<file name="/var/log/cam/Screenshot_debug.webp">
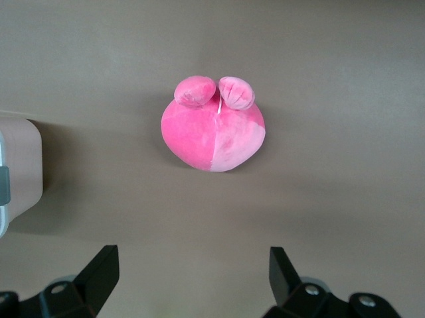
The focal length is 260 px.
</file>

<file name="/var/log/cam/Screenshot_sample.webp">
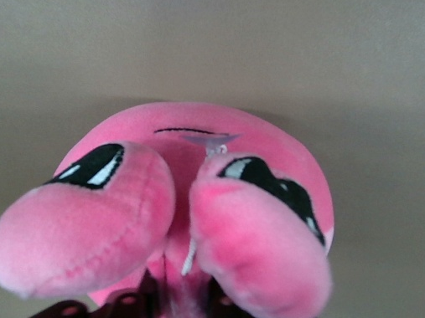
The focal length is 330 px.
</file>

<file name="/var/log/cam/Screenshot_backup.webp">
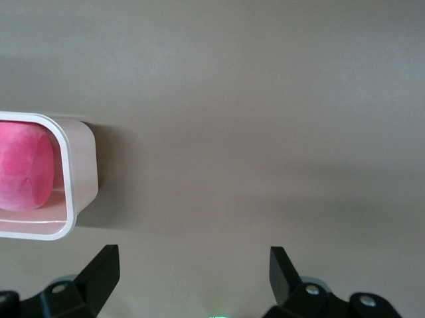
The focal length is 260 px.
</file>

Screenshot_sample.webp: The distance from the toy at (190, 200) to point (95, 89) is 173 millimetres.
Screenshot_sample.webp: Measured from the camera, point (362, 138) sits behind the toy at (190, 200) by 153 millimetres.
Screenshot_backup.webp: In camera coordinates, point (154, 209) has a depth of 605 millimetres.
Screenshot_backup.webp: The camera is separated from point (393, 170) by 535 millimetres.
